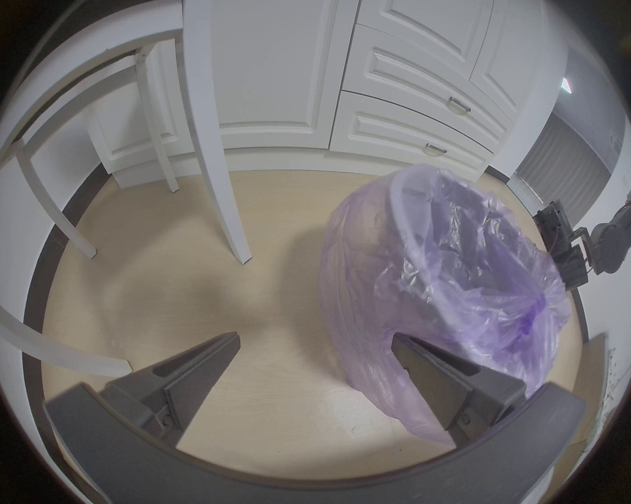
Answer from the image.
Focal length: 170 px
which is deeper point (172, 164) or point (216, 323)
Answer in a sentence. Point (172, 164) is further.
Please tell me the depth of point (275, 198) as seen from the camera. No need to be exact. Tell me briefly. 0.45 meters.
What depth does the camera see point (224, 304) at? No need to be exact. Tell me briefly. Estimated at 0.28 meters.
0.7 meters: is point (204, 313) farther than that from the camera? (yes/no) No
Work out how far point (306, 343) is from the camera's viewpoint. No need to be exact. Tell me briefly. Maybe 0.26 meters.
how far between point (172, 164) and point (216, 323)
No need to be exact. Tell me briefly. ~0.52 meters
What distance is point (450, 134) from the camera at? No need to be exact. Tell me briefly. Close to 0.43 meters.
